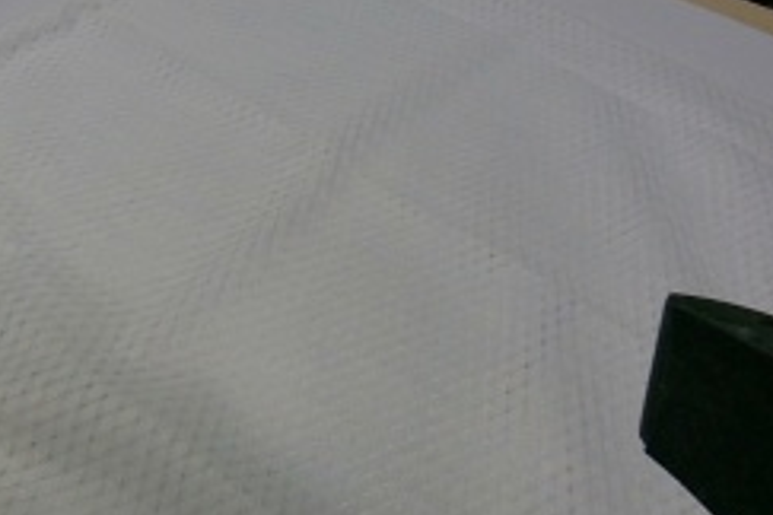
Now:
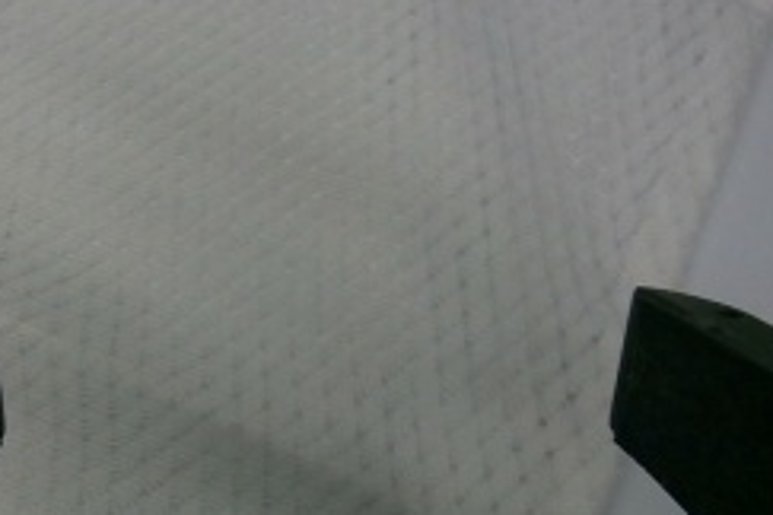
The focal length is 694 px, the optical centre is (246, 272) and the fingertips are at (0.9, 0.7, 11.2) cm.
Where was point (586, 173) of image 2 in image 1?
[646, 488]
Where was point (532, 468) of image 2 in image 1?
out of view
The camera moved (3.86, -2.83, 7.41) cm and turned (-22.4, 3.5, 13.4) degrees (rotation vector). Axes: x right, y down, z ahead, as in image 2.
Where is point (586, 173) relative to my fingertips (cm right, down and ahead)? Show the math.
In image 1: (646, 488)
Lens distortion: small
Corrected for the turn = (646, 488) rotated by (22.4, -3.5, -13.4) degrees = (591, 122)
Shift in y = 122 − 173 = -51 px
Pixels from centre = 122 − 272 = -150 px
Depth = (focal length × move down − pixels from centre × move ahead) ÷ shift = (694 × (-2.83) − (-150) × 7.41) ÷ (-51) = (-1964.02 − (-1111.5)) ÷ (-51) = -852.52 ÷ (-51) = 16.7 cm
Right of the camera = (x − centre x) × depth ÷ focal length = (586 − 246) × 16.7 ÷ 694 = 8.2 cm
Down from the camera = (y − centre y) × depth ÷ focal length = (173 − 272) × 16.7 ÷ 694 = -2.4 cm
Offset = (right, down, depth) − fingertips = (8.2, -2.4, 16.7) − (0.9, 0.7, 11.2) = (7.3, -3.1, 5.5) cm
Would closing now pinch that exact spot? no
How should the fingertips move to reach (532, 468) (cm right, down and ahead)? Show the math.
In image 1: out of view, so can't triangulate
Estimated depth ≈ 14.4 cm
Right of the camera = (x − centre x) × depth ÷ focal length = (532 − 246) × 14.4 ÷ 694 = 5.9 cm
Down from the camera = (y − centre y) × depth ÷ focal length = (468 − 272) × 14.4 ÷ 694 = 4.1 cm
Offset = (right, down, depth) − fingertips = (5.9, 4.1, 14.4) − (0.9, 0.7, 11.2) = (5.0, 3.4, 3.2) cm
Would closing now pinch that exact spot? no
